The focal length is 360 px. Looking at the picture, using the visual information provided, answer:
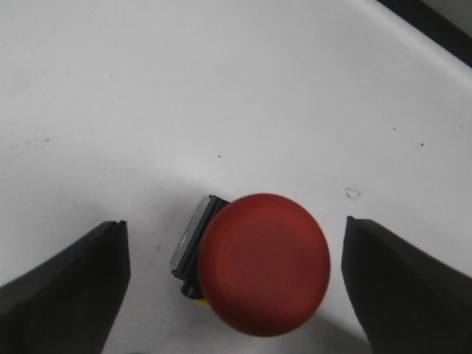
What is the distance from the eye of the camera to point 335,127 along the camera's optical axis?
20.4cm

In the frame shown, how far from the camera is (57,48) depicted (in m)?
0.17

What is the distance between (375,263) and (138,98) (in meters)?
0.13

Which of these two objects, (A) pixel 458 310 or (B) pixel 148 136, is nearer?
(A) pixel 458 310

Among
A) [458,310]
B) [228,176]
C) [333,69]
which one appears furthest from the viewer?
[333,69]

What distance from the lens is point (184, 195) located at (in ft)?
0.57

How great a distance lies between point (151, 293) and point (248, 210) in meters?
0.09

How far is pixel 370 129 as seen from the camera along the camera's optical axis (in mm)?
210

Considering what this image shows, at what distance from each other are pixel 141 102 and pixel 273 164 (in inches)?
2.91

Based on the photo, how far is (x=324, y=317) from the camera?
183 millimetres

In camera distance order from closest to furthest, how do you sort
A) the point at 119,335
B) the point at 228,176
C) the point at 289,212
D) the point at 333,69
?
the point at 289,212 < the point at 119,335 < the point at 228,176 < the point at 333,69

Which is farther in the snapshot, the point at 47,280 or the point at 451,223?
the point at 451,223

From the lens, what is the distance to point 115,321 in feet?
0.52

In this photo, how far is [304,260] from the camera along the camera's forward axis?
0.10m

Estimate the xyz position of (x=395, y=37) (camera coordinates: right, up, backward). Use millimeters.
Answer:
(98, 77, -226)

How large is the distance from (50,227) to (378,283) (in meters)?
0.13

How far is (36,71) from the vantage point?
6.53 inches

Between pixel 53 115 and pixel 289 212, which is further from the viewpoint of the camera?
pixel 53 115

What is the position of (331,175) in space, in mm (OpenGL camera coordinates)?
(52, -8, -198)

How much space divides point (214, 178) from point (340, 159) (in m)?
0.07

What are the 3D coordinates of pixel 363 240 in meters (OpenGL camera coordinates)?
(0.037, -0.023, -0.105)

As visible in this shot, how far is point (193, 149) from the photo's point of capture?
0.590ft

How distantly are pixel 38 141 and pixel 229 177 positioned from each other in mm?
88
